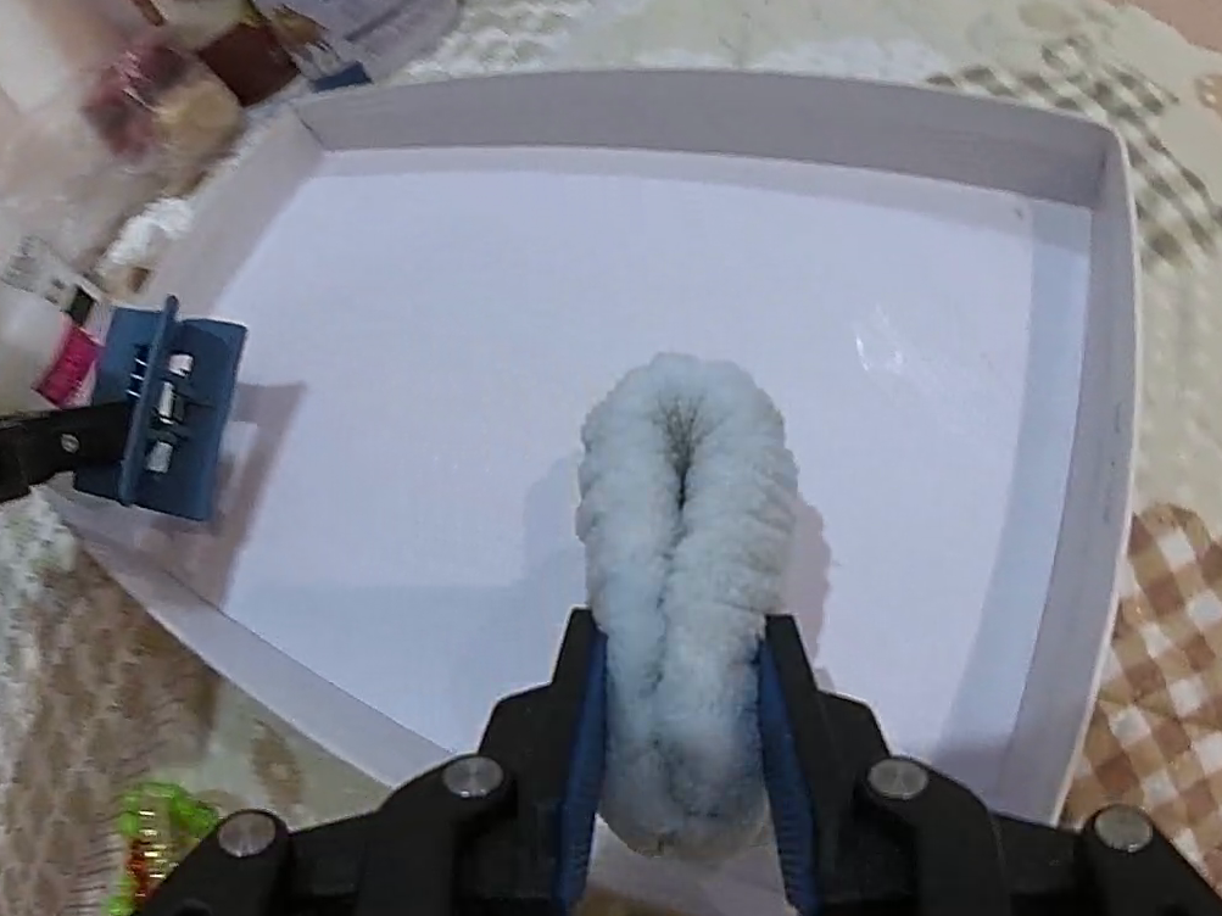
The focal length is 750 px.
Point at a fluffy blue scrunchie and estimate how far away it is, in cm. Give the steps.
Position in the image: (688, 481)
Edge pixels: (590, 600), (767, 612)
Apparent size = √((767 - 590)² + (612 - 600)²) = 177 px
Actual size ≈ 2.7 cm
Distance = focal length · actual size / apparent size = 750 · 2.7 / 177 = 11.4 cm
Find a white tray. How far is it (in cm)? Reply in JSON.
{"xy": [445, 267], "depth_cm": 24.5}
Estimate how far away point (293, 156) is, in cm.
30.0
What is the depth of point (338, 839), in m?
0.068
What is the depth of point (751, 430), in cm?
11.5
